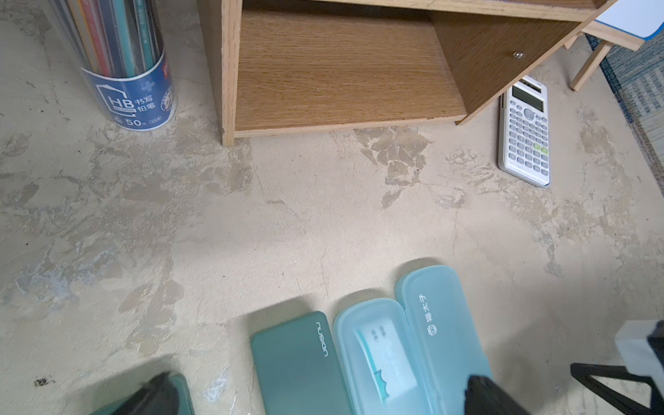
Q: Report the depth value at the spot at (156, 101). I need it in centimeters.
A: 26.4 cm
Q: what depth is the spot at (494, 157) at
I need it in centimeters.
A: 42.9 cm
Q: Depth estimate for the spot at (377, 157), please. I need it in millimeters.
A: 365 mm
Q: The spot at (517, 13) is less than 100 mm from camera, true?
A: no
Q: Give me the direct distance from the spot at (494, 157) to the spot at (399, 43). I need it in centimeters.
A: 19.4 cm
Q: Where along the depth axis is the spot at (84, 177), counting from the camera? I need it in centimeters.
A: 26.0 cm
